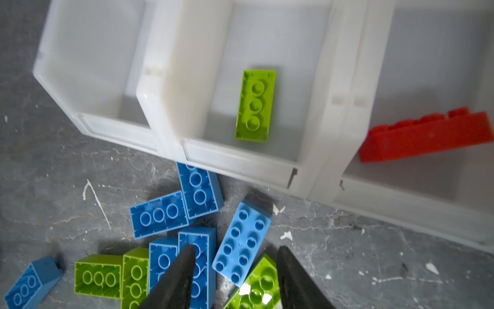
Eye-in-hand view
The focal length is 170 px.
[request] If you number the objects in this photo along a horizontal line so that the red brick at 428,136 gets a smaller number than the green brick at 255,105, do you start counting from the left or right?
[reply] right
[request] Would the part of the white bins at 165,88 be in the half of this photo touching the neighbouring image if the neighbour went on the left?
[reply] yes
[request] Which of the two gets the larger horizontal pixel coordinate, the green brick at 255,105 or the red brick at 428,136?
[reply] the red brick
